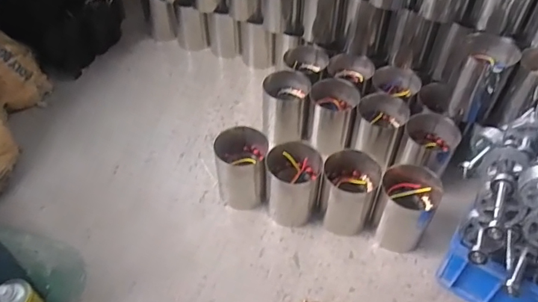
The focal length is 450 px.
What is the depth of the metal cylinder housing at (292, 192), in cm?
100.6
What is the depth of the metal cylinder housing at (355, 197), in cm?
100.3
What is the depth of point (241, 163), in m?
0.985
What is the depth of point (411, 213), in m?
0.907
